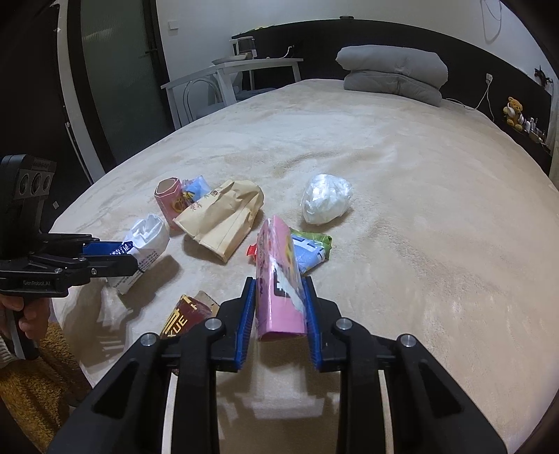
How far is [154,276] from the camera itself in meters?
0.198

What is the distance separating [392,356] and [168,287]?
19.4cm

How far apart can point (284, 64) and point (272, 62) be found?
0.808 feet

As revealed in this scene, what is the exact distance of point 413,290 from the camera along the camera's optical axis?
14.8cm

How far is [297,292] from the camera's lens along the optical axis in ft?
0.312

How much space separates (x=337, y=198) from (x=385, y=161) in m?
0.169

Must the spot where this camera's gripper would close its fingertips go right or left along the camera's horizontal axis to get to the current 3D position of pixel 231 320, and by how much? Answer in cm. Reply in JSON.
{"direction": "left", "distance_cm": 2.0}

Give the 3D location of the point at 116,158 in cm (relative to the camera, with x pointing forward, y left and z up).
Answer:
(105.6, 104.6, 48.2)

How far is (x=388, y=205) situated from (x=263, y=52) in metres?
2.014

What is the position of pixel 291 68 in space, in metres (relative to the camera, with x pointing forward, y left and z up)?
(1.427, -0.128, 1.386)

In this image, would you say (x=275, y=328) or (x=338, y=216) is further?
(x=338, y=216)

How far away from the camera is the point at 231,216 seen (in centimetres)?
21.1

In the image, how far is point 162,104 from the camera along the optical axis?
1184 millimetres

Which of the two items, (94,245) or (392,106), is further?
(392,106)

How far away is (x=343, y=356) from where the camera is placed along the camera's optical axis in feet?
0.215

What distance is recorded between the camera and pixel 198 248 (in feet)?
0.711

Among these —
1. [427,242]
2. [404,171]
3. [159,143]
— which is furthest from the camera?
[159,143]

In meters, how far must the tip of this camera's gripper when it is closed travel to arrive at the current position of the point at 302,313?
0.041

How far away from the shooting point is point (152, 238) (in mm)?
154

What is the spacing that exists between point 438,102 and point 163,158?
1362 mm

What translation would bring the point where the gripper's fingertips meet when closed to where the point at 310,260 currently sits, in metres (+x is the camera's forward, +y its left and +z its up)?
(0.042, -0.026, 0.014)

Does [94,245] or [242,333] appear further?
[94,245]

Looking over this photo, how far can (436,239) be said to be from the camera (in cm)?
17.7

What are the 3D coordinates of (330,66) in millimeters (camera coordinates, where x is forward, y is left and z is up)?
(1306, -430, 1325)

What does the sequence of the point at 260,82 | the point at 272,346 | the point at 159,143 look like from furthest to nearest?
1. the point at 260,82
2. the point at 159,143
3. the point at 272,346

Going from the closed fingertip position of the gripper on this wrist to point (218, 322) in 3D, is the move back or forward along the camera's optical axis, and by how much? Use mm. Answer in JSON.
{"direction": "back", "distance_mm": 52}

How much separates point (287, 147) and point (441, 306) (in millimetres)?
328
